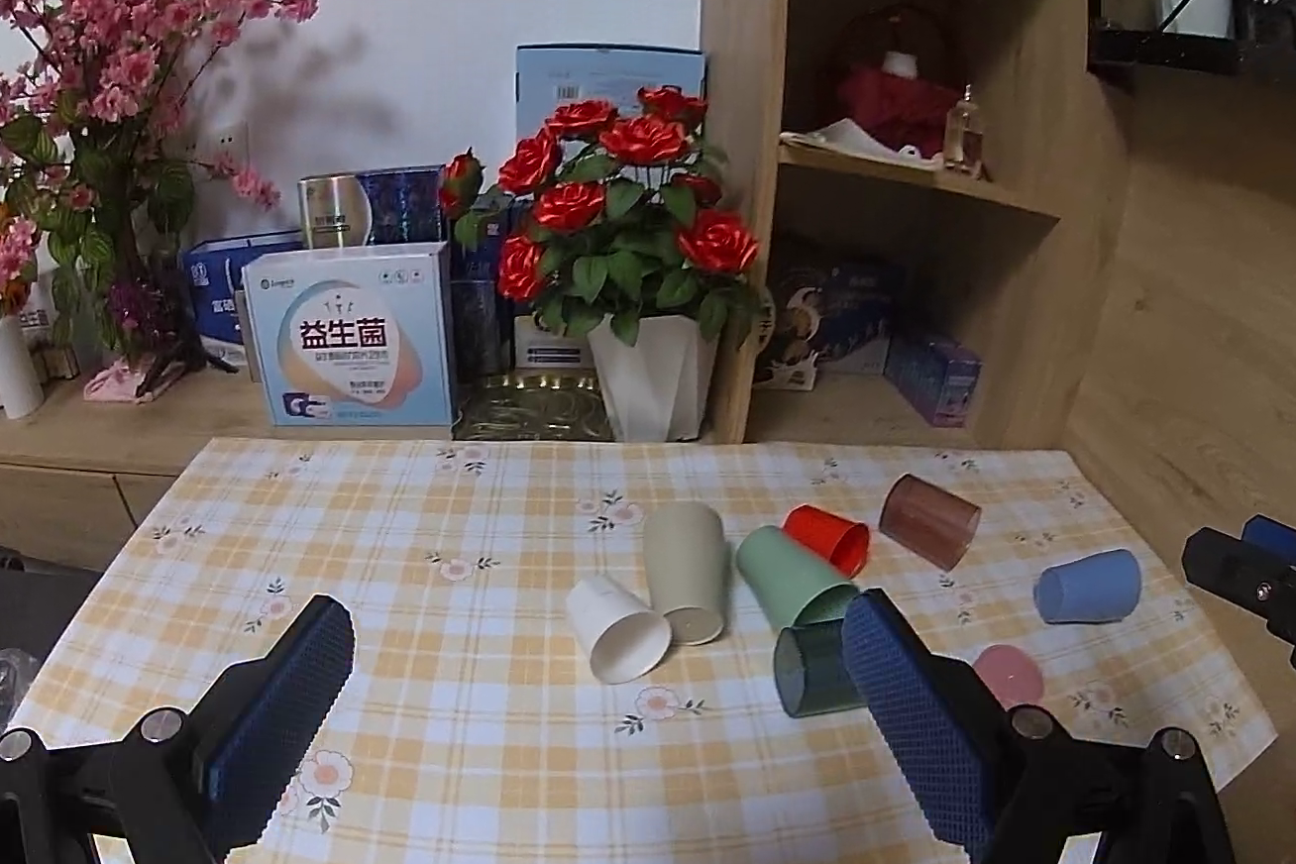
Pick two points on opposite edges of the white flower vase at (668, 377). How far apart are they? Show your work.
Actual size ≈ 13.1 cm
Edge pixels: (599, 381), (709, 376)
Apparent size = √((709 − 599)² + (381 − 376)²) = 110 px
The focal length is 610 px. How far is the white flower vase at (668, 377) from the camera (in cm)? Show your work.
Distance = focal length × actual size / apparent size = 610 × 13.1 / 110 = 72.6 cm
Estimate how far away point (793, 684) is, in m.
0.382
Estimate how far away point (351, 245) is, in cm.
78.8
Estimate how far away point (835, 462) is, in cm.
70.0
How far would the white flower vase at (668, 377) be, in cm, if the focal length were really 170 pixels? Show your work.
Distance = focal length × actual size / apparent size = 170 × 13.1 / 110 = 20.2 cm
